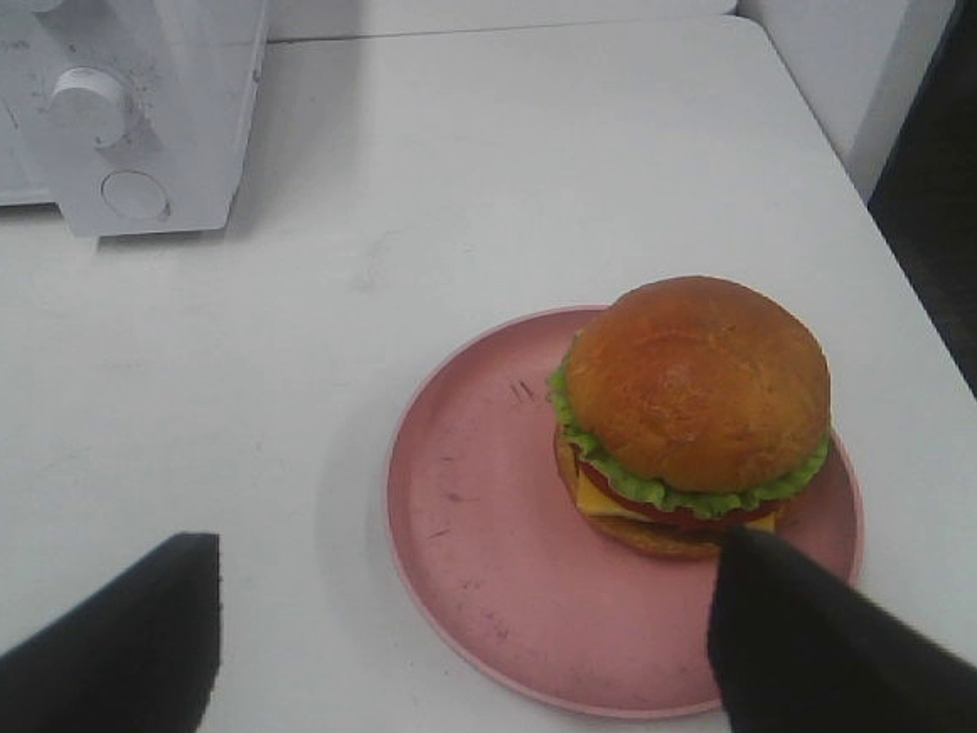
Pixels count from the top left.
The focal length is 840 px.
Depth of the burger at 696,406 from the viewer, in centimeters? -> 32 cm
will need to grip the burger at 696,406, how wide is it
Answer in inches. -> 4 in
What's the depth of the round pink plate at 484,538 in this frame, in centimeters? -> 38 cm
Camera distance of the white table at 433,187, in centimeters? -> 56 cm
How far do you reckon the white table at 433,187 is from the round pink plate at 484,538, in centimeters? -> 27 cm
